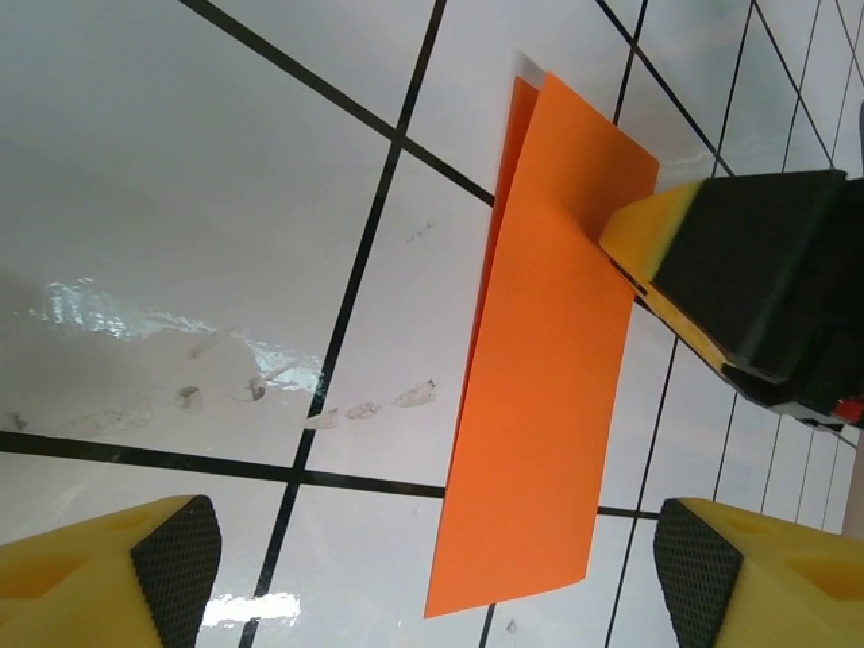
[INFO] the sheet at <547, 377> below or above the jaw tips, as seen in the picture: above
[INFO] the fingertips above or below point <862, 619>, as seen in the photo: above
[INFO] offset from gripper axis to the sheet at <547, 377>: 4.5 cm right, 4.0 cm down
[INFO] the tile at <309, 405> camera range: 14.6 cm
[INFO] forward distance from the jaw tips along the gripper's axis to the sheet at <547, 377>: 11.3 cm
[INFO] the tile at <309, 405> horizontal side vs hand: left
